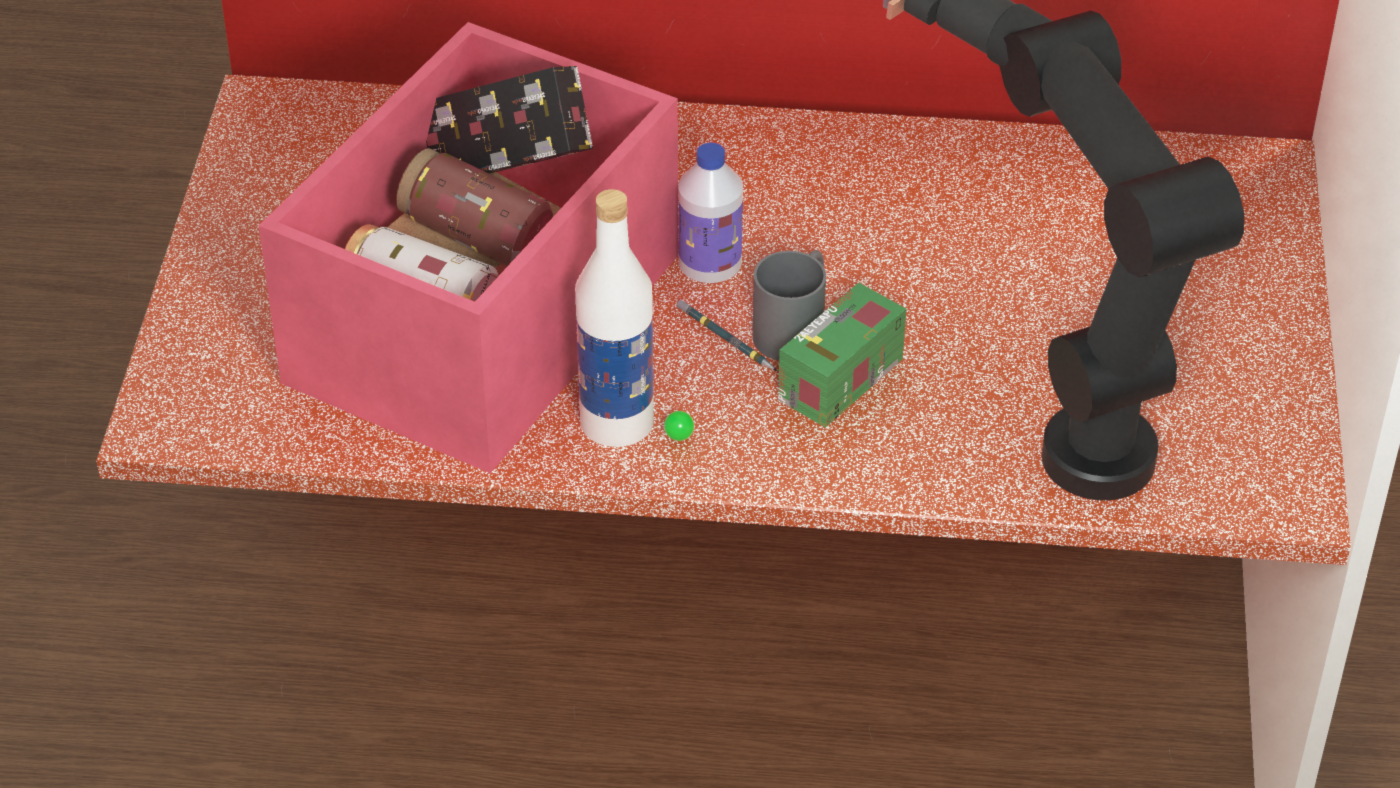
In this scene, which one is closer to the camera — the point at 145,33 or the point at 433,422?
the point at 433,422

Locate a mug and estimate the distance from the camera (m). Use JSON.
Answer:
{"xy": [786, 298], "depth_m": 2.979}

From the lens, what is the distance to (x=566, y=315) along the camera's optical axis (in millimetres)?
2951

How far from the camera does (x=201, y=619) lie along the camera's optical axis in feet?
11.853

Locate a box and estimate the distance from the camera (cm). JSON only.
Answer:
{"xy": [513, 121], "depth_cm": 301.0}

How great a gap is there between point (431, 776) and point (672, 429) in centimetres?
71.6

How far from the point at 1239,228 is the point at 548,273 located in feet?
2.272

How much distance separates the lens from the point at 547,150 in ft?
9.811

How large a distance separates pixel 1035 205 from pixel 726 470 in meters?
0.537

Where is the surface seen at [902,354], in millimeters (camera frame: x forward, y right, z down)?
(3036, 213, -42)

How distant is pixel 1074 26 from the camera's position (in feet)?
9.689

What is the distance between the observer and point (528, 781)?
11.266ft

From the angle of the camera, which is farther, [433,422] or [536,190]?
[536,190]

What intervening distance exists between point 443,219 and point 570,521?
0.841 metres

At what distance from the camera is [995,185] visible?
3.244 meters

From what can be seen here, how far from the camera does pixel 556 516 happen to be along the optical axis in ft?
12.267

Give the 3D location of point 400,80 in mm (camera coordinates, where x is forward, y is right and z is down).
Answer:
(3443, -357, -374)

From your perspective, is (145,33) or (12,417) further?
(145,33)

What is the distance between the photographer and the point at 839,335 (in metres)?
2.961
